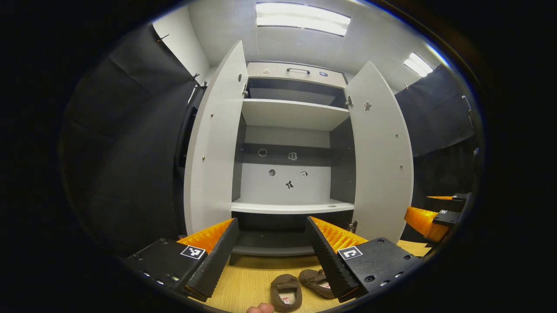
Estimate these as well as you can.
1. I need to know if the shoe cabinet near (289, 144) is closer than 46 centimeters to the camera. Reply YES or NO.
NO
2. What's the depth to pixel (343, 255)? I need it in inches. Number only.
2.4
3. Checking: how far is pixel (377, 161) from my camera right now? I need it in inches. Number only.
13.6
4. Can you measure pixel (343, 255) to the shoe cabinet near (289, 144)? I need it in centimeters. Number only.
69.2
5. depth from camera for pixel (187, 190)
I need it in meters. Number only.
0.190
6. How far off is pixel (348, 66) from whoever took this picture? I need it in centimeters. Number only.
148.4
